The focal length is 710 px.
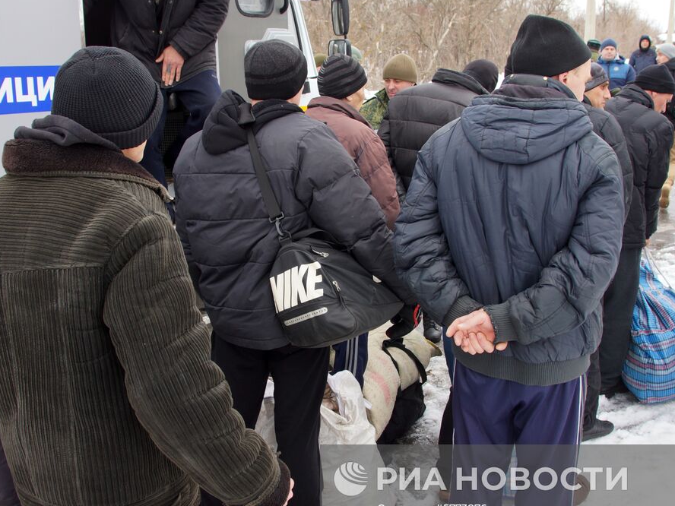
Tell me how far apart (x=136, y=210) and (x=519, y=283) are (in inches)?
51.9

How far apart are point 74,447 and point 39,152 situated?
2.11ft

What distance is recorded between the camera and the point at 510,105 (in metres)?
2.29

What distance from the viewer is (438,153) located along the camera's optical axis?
2.41 meters

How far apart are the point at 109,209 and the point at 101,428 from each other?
48cm

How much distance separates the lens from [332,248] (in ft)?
8.33

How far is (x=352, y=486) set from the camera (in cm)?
290

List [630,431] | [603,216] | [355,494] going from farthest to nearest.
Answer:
[630,431]
[355,494]
[603,216]

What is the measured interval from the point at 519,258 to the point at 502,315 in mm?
198

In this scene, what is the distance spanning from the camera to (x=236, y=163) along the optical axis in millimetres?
2493

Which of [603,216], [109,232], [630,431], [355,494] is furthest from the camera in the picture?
[630,431]

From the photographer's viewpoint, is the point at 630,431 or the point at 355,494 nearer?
the point at 355,494

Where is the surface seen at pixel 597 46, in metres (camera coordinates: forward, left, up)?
(10.51, -3.79, 3.02)

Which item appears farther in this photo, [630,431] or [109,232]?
[630,431]

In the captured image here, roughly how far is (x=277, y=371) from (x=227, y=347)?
0.21 metres

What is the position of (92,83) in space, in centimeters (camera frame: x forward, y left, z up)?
(155, 54, 37)

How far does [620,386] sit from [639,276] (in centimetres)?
65

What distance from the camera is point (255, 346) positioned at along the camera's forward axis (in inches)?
100

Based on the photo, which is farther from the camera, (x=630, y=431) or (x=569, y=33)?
(x=630, y=431)

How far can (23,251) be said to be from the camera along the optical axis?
1.46 meters

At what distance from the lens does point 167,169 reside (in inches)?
205

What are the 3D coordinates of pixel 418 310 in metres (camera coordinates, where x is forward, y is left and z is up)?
(3.01, -0.34, -0.24)

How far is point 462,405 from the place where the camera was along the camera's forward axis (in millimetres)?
2541
